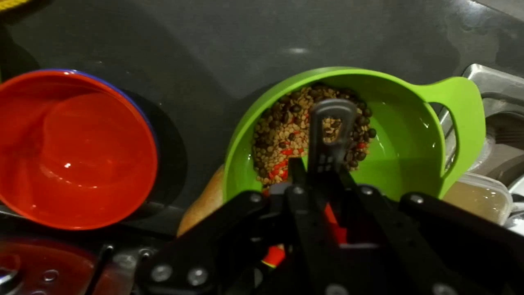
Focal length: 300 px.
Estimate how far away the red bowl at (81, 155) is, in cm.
26.8
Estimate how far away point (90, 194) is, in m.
0.295
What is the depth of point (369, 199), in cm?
12.1
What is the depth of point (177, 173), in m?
0.324
